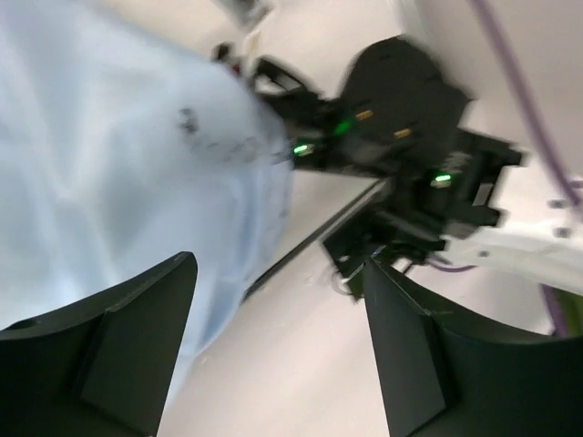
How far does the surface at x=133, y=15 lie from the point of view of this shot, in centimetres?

~37.2 cm

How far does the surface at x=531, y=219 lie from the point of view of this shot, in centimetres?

~24.3 cm

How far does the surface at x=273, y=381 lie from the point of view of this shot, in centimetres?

~50.2 cm

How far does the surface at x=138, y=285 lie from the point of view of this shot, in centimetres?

~10.4 cm

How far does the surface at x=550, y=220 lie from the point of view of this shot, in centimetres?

~24.0 cm

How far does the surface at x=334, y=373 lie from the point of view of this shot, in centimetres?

~55.2 cm

